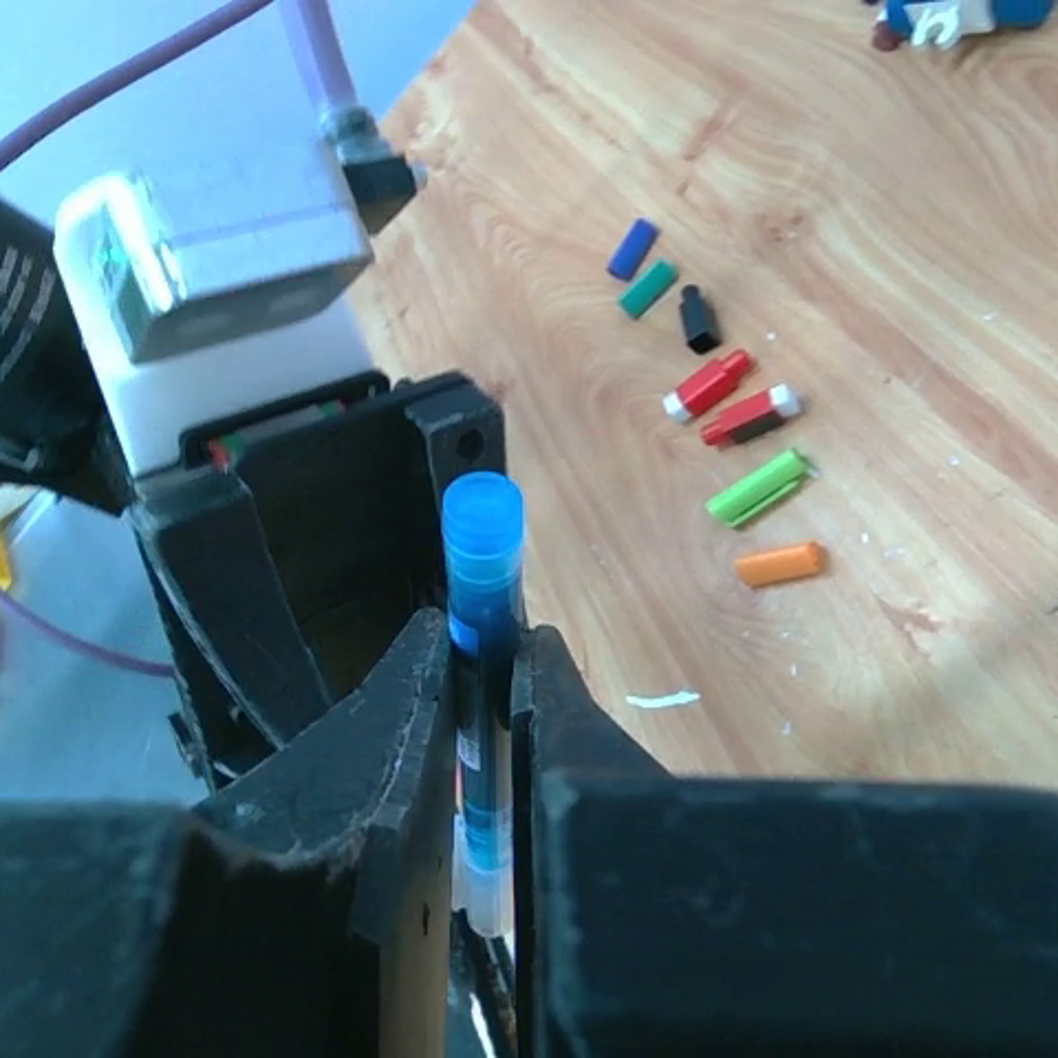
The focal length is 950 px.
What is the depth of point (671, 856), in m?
0.033
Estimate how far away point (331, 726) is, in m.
0.097
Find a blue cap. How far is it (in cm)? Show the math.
Position in the image: (481, 505)
Opposite edges: (483, 472), (483, 585)
Size in the image = 585 - 472 = 113 px
Physical size ~ 1.4 cm
Depth = focal length * physical size / size in the image = 950 * 1.4 / 113 = 11.8 cm
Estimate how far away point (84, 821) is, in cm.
3.3
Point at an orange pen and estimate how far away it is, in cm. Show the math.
Position in the image: (787, 563)
Opposite edges: (738, 573), (825, 556)
Size in the image = sqrt((825 - 738)**2 + (573 - 556)**2) = 89 px
Physical size ~ 3.3 cm
Depth = focal length * physical size / size in the image = 950 * 3.3 / 89 = 35.2 cm
